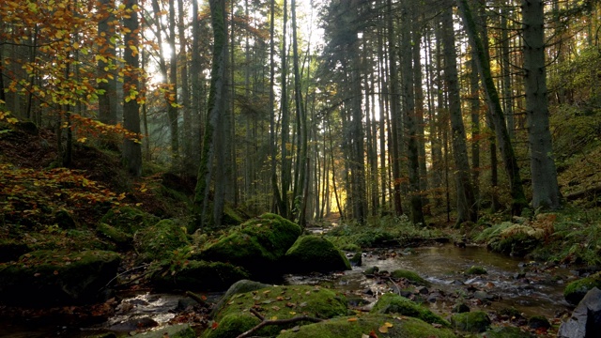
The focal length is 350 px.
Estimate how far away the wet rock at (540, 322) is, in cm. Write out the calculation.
Endpoints: (527, 324), (550, 324)
Actual span ~ 27.6 cm
Span in the image = 550 - 527 = 23 px
Depth = focal length * actual span / span in the image = 350 * 27.6 / 23 = 420.0 cm
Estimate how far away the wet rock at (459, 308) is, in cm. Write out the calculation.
Endpoints: (451, 308), (469, 308)
Actual span ~ 25.4 cm
Span in the image = 469 - 451 = 18 px
Depth = focal length * actual span / span in the image = 350 * 25.4 / 18 = 493.9 cm
